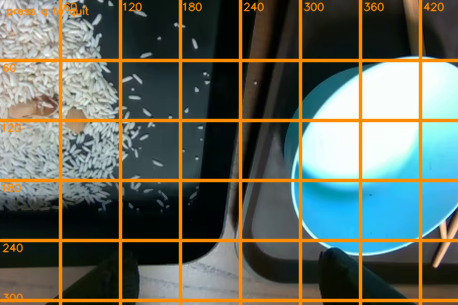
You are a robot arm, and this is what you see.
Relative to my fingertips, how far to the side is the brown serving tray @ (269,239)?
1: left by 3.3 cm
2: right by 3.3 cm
2
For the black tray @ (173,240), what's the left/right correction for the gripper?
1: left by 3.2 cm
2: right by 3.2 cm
1
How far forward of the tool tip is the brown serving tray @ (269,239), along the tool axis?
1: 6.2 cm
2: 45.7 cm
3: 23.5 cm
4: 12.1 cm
4
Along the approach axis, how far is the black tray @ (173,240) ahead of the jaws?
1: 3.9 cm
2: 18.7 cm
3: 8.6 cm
3
